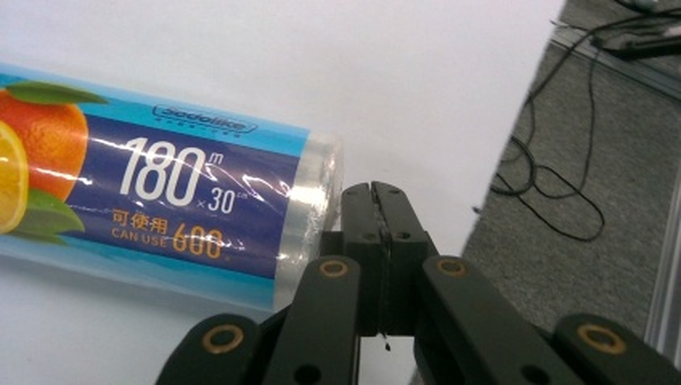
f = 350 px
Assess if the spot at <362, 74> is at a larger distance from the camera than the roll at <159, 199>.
Yes
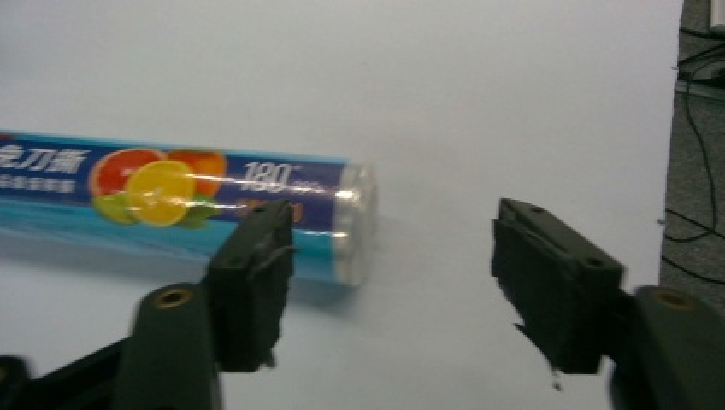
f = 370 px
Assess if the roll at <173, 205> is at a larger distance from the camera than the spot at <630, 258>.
No
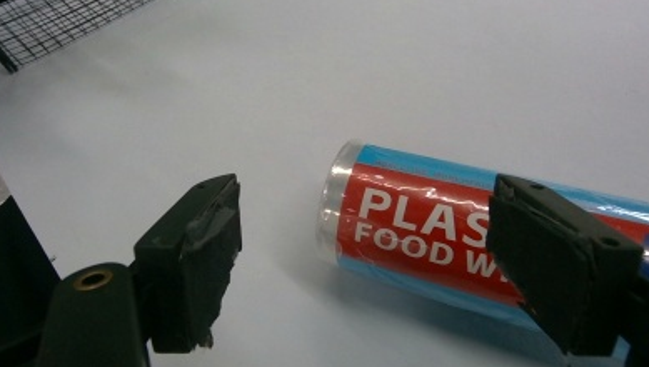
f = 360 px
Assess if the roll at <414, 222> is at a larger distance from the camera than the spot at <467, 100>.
No
